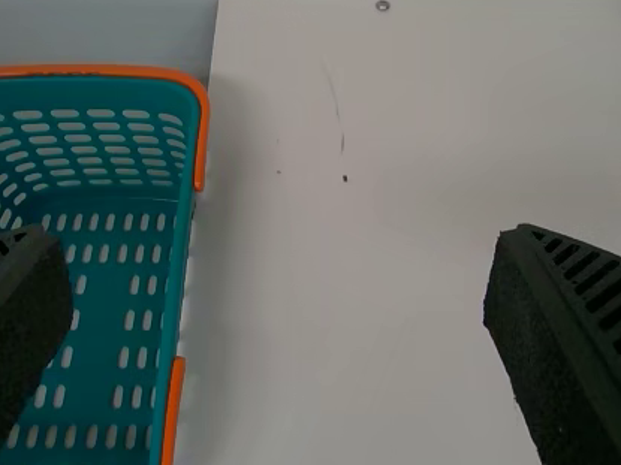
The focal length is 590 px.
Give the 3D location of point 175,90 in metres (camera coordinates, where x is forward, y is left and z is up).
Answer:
(0.494, 0.115, 0.122)

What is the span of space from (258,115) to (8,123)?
232mm

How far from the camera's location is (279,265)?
47.3 cm

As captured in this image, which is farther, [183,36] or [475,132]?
[183,36]

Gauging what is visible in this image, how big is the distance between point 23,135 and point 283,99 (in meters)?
0.251

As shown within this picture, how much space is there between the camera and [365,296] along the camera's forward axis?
1.514 feet

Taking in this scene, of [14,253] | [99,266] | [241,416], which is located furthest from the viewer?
[99,266]

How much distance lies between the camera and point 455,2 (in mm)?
585

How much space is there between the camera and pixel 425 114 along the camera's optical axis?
0.530 m

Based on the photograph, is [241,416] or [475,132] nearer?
[241,416]

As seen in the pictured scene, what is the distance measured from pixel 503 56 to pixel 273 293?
32.4 centimetres

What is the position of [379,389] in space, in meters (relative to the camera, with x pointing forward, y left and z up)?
(0.433, -0.050, -0.114)

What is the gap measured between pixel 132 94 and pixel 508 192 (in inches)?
13.47

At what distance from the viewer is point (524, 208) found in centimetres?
49.1

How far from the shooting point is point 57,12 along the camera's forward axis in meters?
0.631

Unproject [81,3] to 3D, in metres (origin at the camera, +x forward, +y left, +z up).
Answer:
(0.619, 0.249, 0.249)

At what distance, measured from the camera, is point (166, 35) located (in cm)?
66.1

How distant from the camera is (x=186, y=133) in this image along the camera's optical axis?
0.526 metres

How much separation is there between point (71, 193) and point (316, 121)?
30.0cm

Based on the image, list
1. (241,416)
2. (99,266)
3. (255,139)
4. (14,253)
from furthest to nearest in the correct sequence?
(99,266) > (255,139) > (241,416) > (14,253)

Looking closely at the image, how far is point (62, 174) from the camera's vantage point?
61.8 cm

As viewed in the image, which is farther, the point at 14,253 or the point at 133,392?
the point at 133,392

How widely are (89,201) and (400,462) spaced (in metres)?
0.434
